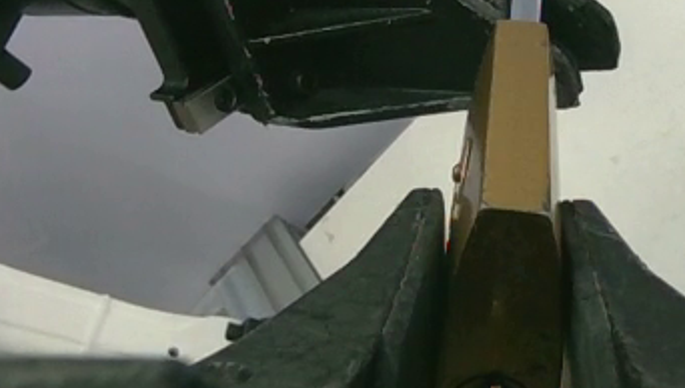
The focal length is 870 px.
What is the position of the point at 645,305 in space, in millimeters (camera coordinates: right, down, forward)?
(32, 12, 91)

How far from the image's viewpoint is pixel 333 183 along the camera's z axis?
902 millimetres

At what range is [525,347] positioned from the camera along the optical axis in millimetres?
112

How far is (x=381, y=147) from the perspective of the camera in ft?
2.943

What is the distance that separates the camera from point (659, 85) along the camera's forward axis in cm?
65.1

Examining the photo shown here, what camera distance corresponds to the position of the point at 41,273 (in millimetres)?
835

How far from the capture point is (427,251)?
0.398ft

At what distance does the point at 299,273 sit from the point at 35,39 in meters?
0.296

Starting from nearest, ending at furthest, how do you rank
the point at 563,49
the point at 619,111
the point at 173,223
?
the point at 563,49
the point at 619,111
the point at 173,223

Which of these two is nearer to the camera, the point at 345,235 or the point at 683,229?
the point at 683,229

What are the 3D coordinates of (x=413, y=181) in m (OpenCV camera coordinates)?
(0.066, -0.012, 0.790)

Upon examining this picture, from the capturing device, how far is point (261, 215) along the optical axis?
89.2 cm

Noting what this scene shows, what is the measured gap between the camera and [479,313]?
0.365 ft

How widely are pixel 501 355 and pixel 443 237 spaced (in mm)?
26

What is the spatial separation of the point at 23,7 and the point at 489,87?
0.207 meters

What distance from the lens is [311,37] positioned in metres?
0.211

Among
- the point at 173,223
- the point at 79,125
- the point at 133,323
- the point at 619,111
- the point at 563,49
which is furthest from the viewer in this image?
the point at 173,223

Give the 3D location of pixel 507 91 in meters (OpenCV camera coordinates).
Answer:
(0.024, -0.015, 0.122)

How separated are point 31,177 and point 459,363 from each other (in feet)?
2.375

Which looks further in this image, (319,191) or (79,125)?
(319,191)

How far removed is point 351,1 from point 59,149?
62.4 centimetres

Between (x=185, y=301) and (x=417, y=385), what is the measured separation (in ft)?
2.676

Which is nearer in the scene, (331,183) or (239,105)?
(239,105)
